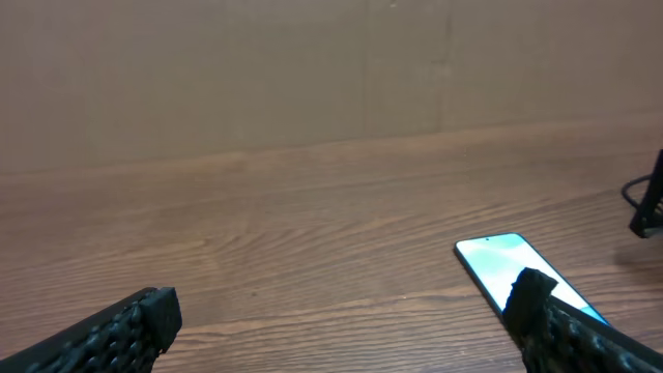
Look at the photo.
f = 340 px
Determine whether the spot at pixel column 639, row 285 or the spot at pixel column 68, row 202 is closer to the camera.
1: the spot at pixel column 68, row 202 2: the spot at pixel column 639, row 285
2
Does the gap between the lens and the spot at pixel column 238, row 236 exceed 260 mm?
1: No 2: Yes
2
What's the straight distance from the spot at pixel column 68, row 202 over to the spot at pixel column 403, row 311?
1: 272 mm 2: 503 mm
2
